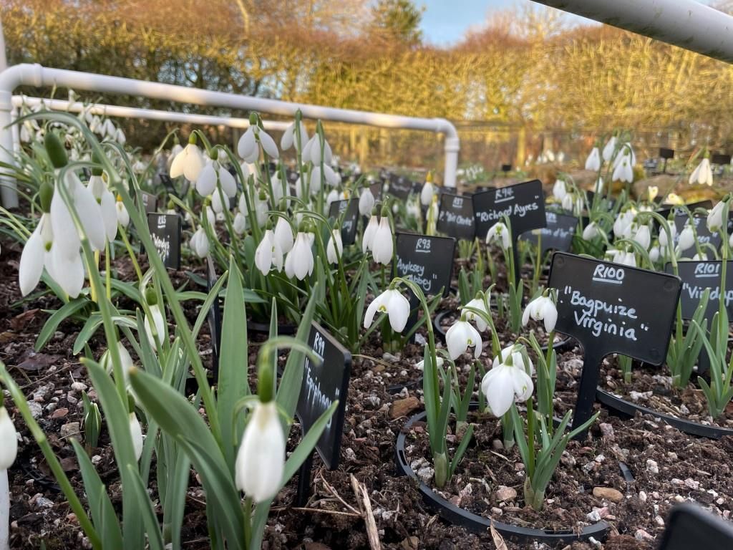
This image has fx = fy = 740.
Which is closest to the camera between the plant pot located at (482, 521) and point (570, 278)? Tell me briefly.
Closer: the plant pot located at (482, 521)

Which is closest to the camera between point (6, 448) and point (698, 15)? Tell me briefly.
Closer: point (6, 448)

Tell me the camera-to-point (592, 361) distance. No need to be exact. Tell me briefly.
The camera is 0.69 meters from point (592, 361).

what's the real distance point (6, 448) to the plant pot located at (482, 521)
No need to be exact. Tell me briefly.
0.35 meters or so.

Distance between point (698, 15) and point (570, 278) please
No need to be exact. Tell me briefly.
About 0.26 meters, straight-line.

